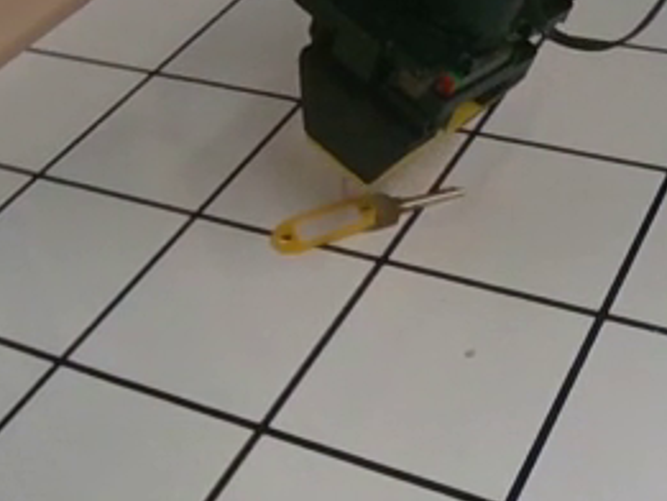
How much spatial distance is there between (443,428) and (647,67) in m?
0.256

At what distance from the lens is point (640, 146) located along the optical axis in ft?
1.551

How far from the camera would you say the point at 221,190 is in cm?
50.3

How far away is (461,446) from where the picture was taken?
0.359 metres

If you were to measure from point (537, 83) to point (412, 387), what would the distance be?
0.702ft

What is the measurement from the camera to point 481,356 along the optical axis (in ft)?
1.282

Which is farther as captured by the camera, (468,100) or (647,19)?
(647,19)

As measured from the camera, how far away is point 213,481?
1.205ft

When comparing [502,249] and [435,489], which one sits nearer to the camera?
[435,489]

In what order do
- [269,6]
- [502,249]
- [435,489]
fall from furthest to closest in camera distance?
1. [269,6]
2. [502,249]
3. [435,489]

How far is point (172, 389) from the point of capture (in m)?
0.406

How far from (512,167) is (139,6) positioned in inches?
11.79

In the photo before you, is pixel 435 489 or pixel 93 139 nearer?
pixel 435 489

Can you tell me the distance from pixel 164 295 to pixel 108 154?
122 mm

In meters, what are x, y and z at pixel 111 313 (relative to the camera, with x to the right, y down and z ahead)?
(-0.095, 0.028, 0.447)

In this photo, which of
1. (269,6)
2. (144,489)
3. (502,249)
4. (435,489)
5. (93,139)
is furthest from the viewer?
(269,6)

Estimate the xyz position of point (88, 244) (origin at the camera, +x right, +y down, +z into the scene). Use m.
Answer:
(-0.113, -0.002, 0.486)

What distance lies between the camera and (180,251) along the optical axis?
47.1 cm

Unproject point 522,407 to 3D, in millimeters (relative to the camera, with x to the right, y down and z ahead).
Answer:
(70, 58, 367)

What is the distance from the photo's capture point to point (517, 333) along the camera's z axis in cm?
39.6

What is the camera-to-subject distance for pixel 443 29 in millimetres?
365

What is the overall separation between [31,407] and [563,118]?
28.1cm
